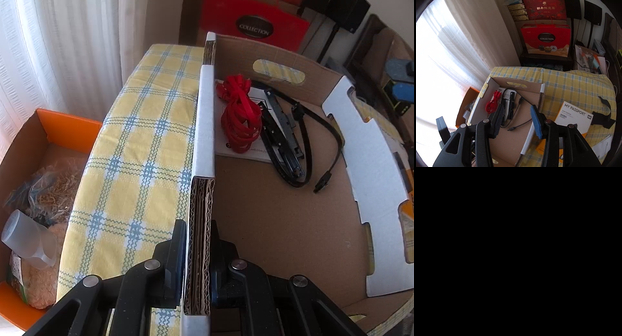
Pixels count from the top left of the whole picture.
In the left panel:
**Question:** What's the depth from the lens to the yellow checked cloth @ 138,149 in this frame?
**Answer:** Roughly 154mm.

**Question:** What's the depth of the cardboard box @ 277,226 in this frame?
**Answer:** Roughly 136mm.

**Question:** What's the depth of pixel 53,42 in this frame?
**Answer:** Roughly 187mm.

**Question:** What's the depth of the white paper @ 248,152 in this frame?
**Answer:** Roughly 162mm.

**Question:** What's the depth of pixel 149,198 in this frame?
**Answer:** Roughly 136mm.

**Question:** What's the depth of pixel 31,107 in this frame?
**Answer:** Roughly 203mm.

